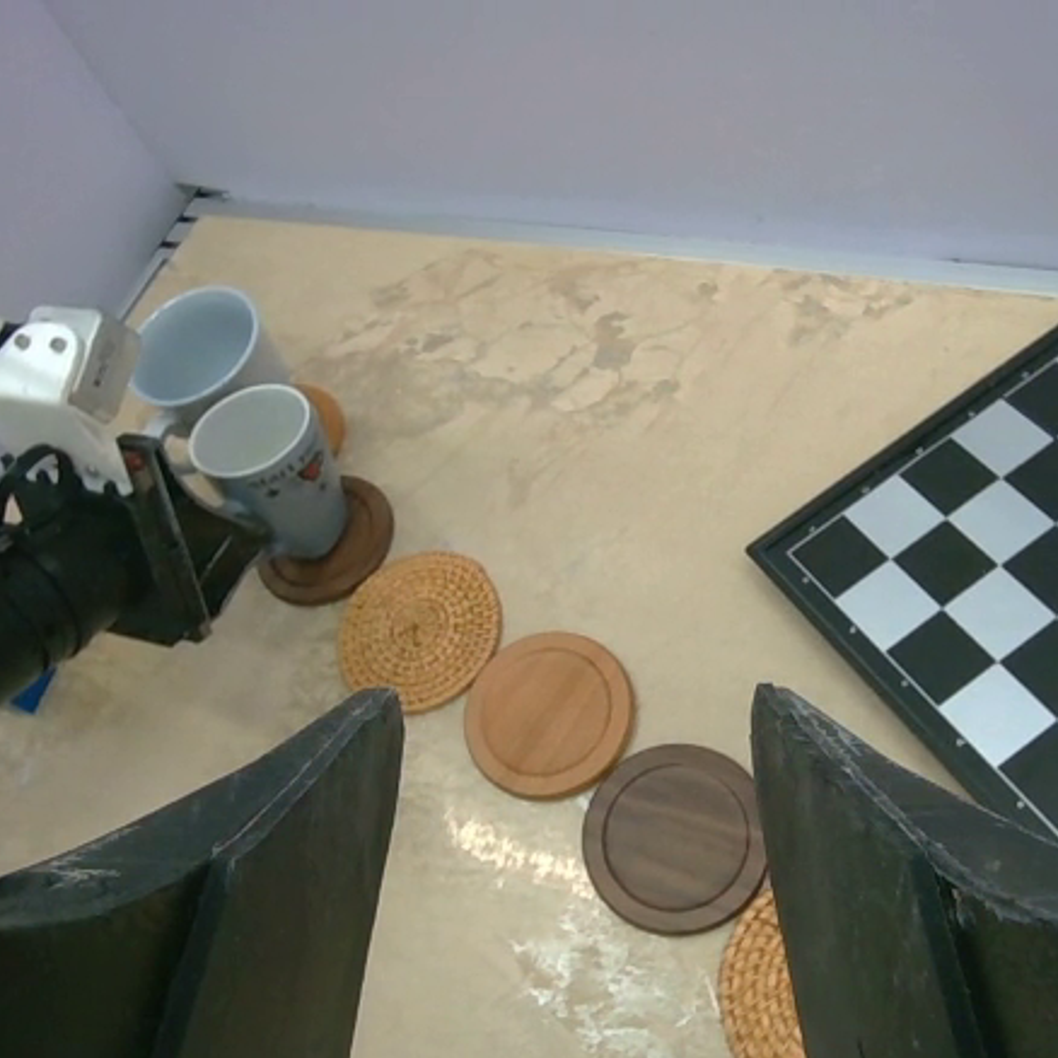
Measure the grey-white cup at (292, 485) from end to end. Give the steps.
Physical span ≈ 10.0 cm
Edge pixels: (224, 400), (337, 541)
Span in pixels = √((337 - 224)² + (541 - 400)²) = 181 px
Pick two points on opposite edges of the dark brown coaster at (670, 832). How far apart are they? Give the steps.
Physical span ≈ 8.7 cm
Edge pixels: (655, 747), (689, 932)
Span in pixels = √((689 - 655)² + (932 - 747)²) = 188 px
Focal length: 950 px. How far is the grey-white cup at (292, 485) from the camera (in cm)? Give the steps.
Distance = focal length · physical span / span in pixels = 950 · 10.0 / 181 = 52.5 cm
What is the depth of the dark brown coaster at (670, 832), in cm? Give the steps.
Distance = focal length · physical span / span in pixels = 950 · 8.7 / 188 = 44.0 cm
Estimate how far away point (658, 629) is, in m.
0.50
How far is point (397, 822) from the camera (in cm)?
48.8
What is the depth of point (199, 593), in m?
0.44
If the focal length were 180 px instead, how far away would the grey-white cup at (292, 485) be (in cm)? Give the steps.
Distance = focal length · physical span / span in pixels = 180 · 10.0 / 181 = 9.9 cm
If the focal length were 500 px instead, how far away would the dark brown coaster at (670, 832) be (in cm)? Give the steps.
Distance = focal length · physical span / span in pixels = 500 · 8.7 / 188 = 23.1 cm
